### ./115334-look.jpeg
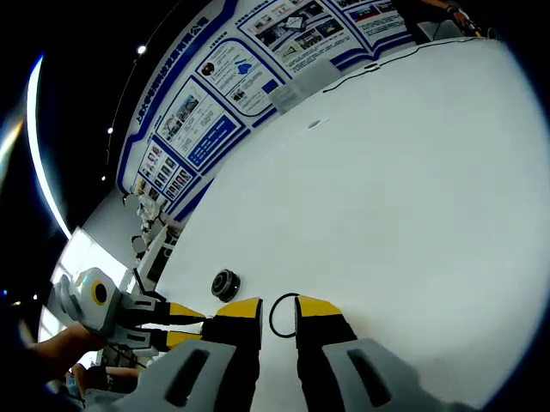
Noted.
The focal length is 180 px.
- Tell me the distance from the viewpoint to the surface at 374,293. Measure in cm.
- 10.9 cm
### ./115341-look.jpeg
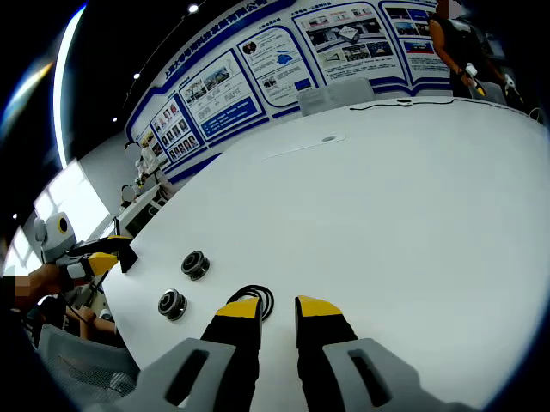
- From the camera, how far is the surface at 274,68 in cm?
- 162.8 cm
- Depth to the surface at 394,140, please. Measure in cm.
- 31.0 cm
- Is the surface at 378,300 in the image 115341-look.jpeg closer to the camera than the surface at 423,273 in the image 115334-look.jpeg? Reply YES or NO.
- NO
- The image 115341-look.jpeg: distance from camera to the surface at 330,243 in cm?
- 18.6 cm
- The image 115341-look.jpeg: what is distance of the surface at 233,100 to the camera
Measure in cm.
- 205.6 cm
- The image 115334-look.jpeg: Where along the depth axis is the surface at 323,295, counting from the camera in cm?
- 13.7 cm
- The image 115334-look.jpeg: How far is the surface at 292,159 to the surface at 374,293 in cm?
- 32.8 cm
